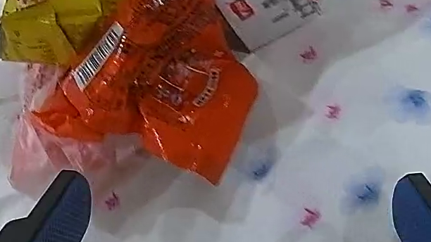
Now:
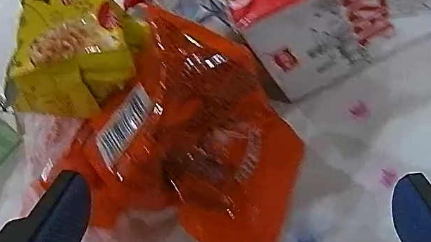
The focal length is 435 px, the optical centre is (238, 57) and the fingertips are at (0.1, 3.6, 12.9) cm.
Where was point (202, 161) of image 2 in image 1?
[165, 88]
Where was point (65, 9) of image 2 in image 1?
out of view
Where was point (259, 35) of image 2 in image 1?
out of view
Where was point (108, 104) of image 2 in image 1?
[84, 49]
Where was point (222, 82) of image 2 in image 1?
[184, 11]
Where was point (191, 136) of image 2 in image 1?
[156, 64]
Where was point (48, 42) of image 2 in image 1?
out of view
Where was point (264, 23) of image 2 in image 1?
out of view
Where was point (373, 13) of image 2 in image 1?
out of view
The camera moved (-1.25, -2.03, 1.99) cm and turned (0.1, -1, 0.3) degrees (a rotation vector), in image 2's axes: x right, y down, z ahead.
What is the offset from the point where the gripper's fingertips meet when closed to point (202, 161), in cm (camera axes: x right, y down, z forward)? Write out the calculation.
In image 1: (165, 88)
Lens distortion: small
Without the rotation = (165, 88) rotated by (-0.1, 1, -0.3) degrees = (173, 89)
Shift in y = 89 − 161 = -72 px
Pixels from centre = 89 − 57 = 32 px
Depth = (focal length × move down − pixels from centre × move ahead) / shift = (435 × (-2.03) − 32 × 1.99) / (-72) = (-883.05 − 63.68) / (-72) = -946.73 / (-72) = 13.1 cm
Right of the camera = (x − centre x) × depth / focal length = (202 − 238) × 13.1 / 435 = -1.1 cm
Down from the camera = (y − centre y) × depth / focal length = (161 − 57) × 13.1 / 435 = 3.1 cm
Offset = (right, down, depth) − fingertips = (-1.1, 3.1, 13.1) − (0.1, 3.6, 12.9) = (-1.2, -0.5, 0.2) cm
Between the fingers? yes
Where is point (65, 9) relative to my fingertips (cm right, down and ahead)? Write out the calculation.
In image 1: out of view, so can't triangulate
Depth ≈ 14.9 cm
Right of the camera ≈ -6.3 cm
Down from the camera ≈ -1.8 cm
Offset = (right, down, depth) − fingertips = (-6.3, -1.8, 14.9) − (0.1, 3.6, 12.9) = (-6.4, -5.4, 2.0) cm
Between the fingers? no
